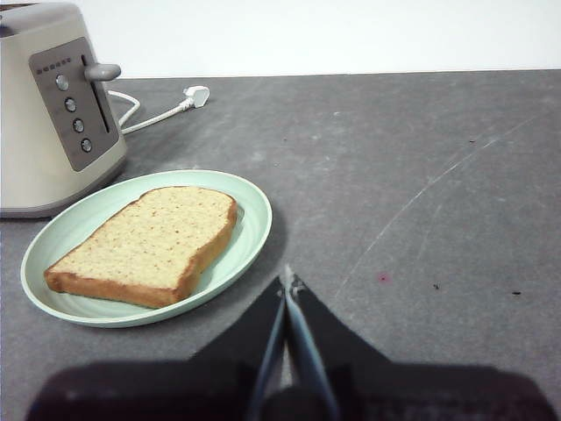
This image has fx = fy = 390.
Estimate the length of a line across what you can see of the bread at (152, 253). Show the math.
True size: about 14.0 cm
Edges: (99, 297), (226, 194)
Size in pixels = sqrt((226 - 99)^2 + (297 - 194)^2) = 164 px
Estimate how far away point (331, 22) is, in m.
0.680
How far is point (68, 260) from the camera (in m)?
0.306
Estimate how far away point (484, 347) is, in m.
0.241
